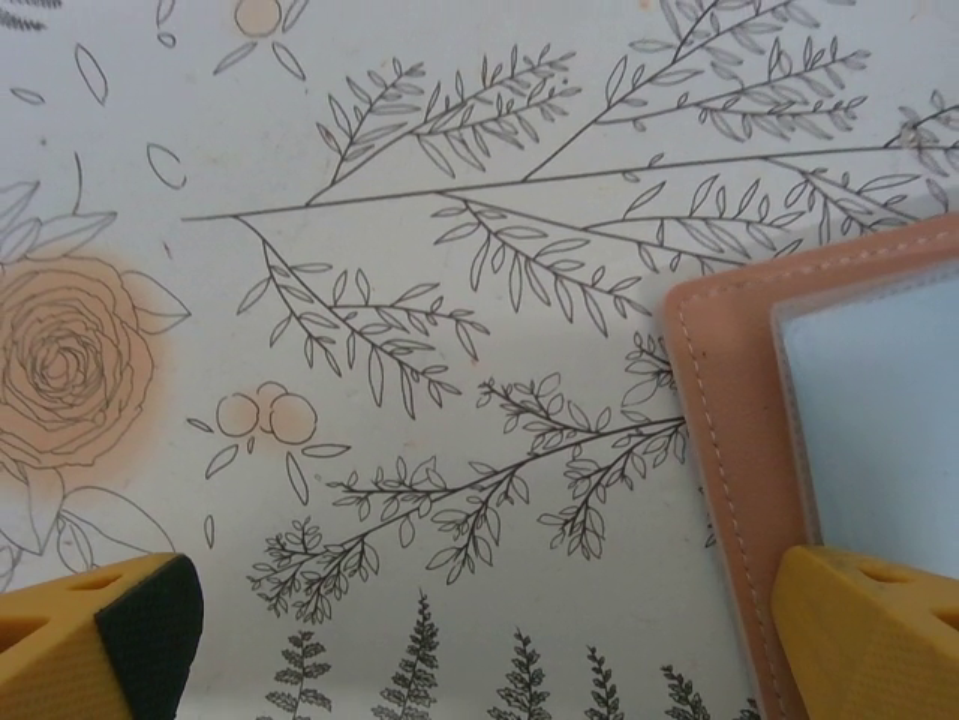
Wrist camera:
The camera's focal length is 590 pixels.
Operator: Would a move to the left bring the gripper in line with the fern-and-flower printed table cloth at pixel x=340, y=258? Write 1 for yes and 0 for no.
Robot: 1
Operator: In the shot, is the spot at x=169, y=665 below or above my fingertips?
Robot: below
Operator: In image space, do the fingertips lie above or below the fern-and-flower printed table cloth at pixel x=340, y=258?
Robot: below
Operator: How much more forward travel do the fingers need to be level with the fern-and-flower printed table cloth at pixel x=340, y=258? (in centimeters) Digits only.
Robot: 3.6
